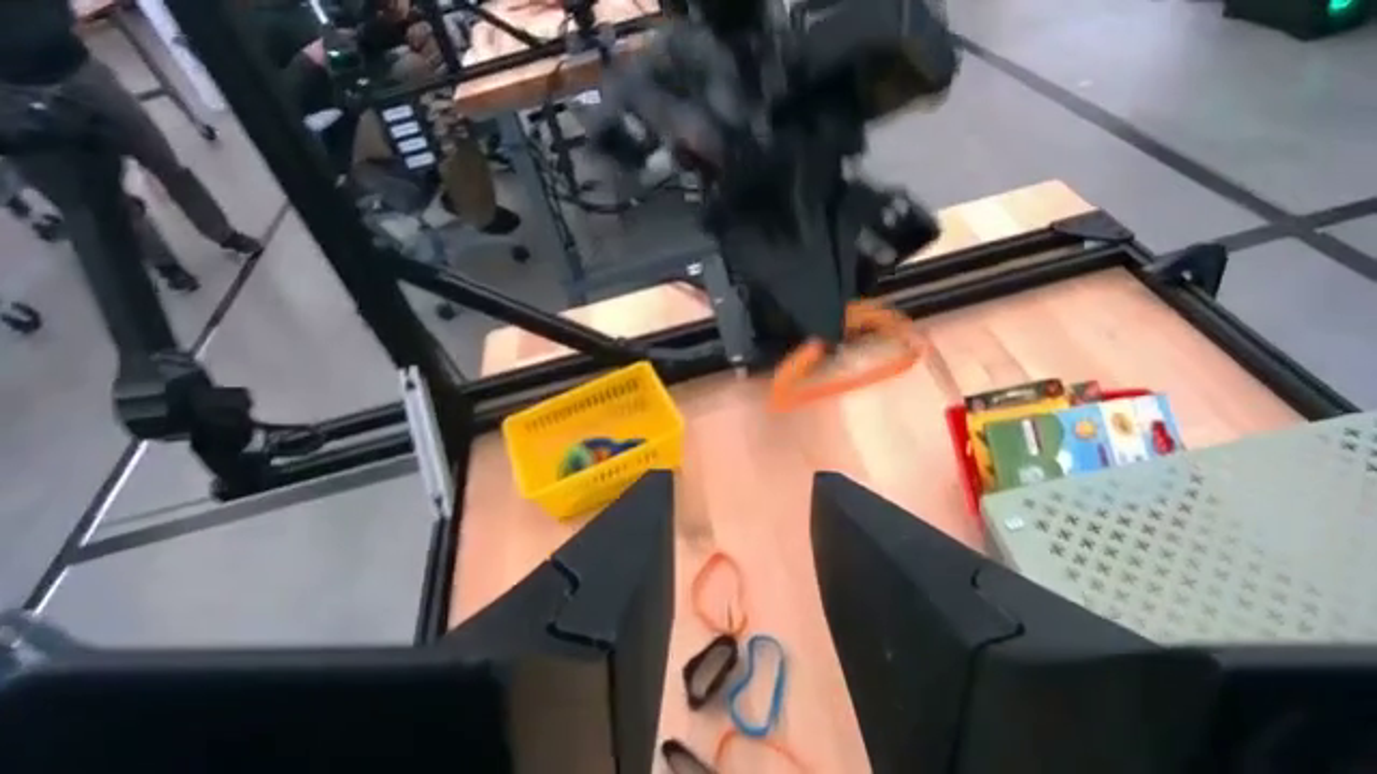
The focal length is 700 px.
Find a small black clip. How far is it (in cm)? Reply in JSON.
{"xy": [719, 656], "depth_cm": 50.2}
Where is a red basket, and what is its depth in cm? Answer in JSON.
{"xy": [958, 431], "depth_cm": 54.4}
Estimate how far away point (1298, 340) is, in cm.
164.5
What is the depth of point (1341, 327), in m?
1.651
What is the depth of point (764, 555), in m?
0.566
